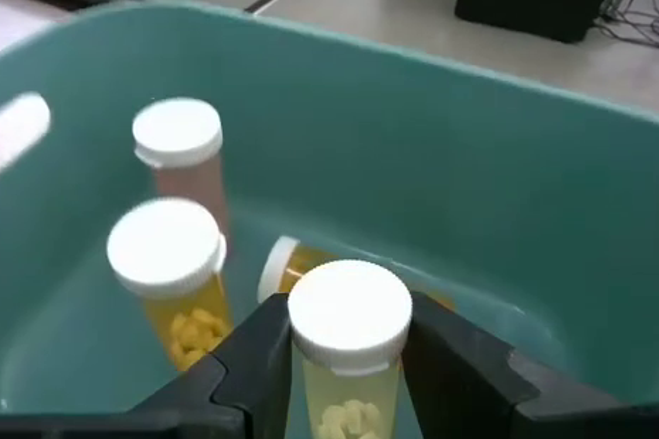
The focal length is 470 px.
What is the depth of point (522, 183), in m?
0.14
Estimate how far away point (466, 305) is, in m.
0.17
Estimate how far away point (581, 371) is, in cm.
14.5
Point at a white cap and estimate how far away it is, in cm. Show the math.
Pixel: (349, 298)
Edge pixels: (289, 317), (410, 317)
Span in the image = 410 - 289 = 121 px
True span ≈ 2.3 cm
Distance from the camera = focal length * true span / span in the image = 470 * 2.3 / 121 = 8.9 cm
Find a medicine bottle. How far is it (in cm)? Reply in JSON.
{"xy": [176, 125], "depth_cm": 13.4}
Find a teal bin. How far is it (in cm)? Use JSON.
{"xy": [544, 204], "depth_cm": 13.9}
